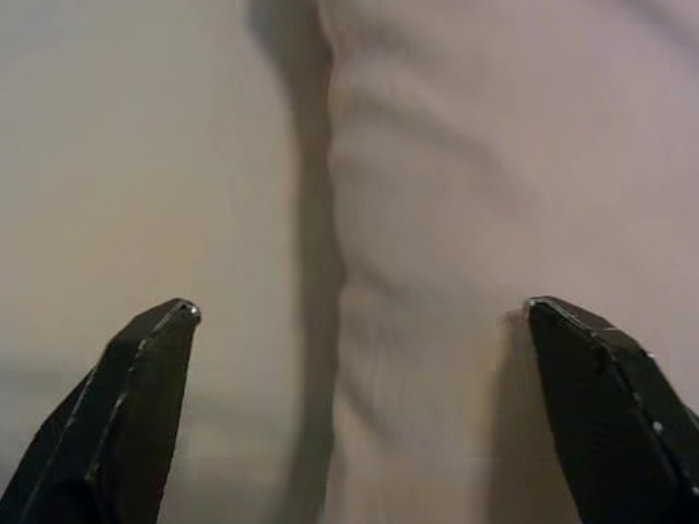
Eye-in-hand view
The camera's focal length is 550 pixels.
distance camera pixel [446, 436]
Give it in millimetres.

117 mm from the camera.

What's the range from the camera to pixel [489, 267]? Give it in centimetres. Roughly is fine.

It's 13 cm away.

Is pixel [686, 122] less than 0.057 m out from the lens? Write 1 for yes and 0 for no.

0

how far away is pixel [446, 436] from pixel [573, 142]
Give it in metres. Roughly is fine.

Close to 0.07 m.

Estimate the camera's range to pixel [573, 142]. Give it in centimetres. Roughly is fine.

Maybe 13 cm.

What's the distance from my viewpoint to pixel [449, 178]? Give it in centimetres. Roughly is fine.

Approximately 14 cm.

